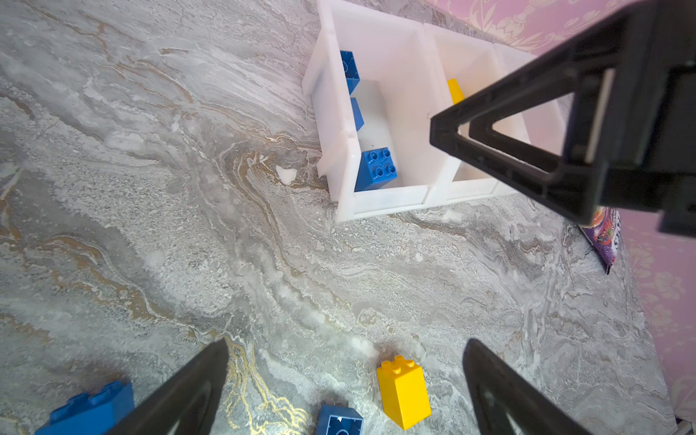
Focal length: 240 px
more distant of the point at 596,54 / the point at 329,264	the point at 329,264
the point at 337,83 depth from viewpoint	19.9 cm
the point at 358,273 z-depth	25.7 cm
